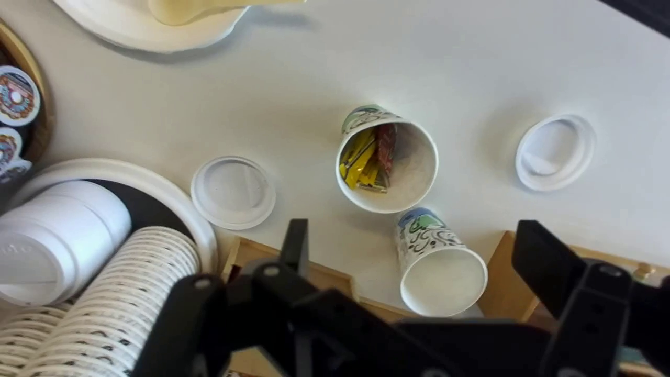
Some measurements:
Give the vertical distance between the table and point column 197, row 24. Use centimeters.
1.5 cm.

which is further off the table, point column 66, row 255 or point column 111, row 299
Point column 111, row 299.

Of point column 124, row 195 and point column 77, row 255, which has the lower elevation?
Point column 124, row 195.

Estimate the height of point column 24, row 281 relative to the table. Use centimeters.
10.8 cm.

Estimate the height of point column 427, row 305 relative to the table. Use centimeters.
9.2 cm.

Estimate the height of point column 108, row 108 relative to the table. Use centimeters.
0.0 cm.

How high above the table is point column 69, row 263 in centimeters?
10.7 cm.

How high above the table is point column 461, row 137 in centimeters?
0.0 cm.

